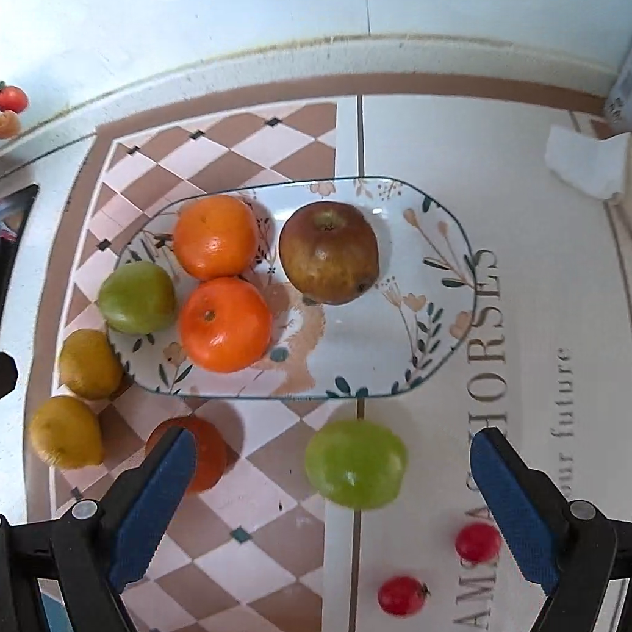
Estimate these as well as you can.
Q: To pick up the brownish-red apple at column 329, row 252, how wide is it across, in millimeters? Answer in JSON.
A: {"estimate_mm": 59}
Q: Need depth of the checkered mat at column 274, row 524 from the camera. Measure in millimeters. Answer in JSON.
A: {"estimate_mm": 240}
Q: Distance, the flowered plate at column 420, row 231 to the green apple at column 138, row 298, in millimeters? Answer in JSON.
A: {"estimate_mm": 206}
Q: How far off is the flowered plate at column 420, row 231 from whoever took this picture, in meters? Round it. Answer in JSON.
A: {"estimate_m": 0.26}
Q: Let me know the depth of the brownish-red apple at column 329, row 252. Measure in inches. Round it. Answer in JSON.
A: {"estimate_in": 9}
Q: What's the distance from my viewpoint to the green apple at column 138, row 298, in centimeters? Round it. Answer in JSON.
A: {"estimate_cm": 24}
